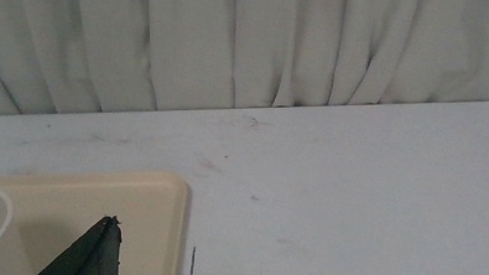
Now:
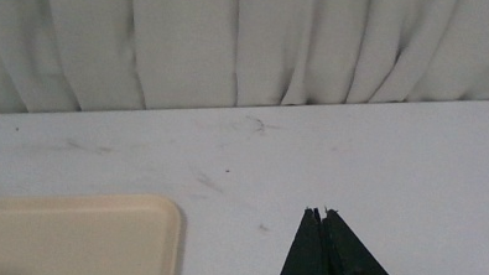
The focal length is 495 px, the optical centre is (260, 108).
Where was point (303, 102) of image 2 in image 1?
[291, 104]
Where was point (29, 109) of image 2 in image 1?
[58, 110]
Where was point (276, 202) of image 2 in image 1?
[266, 179]
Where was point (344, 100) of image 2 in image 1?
[326, 103]
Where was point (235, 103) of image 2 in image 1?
[233, 105]
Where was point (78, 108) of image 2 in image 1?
[100, 109]
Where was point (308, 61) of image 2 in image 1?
[294, 67]
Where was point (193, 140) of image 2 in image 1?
[198, 134]
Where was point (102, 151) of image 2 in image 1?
[121, 142]
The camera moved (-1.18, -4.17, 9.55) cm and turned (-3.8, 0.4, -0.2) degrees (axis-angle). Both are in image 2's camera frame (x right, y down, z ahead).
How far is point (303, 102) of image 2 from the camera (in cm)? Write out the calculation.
Match in image 1: (291, 104)
Lens distortion: small
Corrected for the turn = (291, 104) rotated by (3.8, -0.4, 0.2) degrees = (288, 71)
Shift in y = 71 - 102 = -31 px
Pixels from centre = 71 - 108 = -37 px
Depth = (focal length * move down - pixels from centre * move ahead) / shift = (495 * (-4.17) - (-37) * 9.55) / (-31) = (-2064.15 - (-353.35)) / (-31) = -1710.8 / (-31) = 55.2 cm
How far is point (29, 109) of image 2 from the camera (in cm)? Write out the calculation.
Match in image 1: (58, 110)
Lens distortion: small
Corrected for the turn = (58, 110) rotated by (3.8, -0.4, 0.2) degrees = (54, 76)
Shift in y = 76 - 109 = -33 px
Pixels from centre = 76 - 108 = -32 px
Depth = (focal length * move down - pixels from centre * move ahead) / shift = (495 * (-4.17) - (-32) * 9.55) / (-33) = (-2064.15 - (-305.6)) / (-33) = -1758.55 / (-33) = 53.3 cm
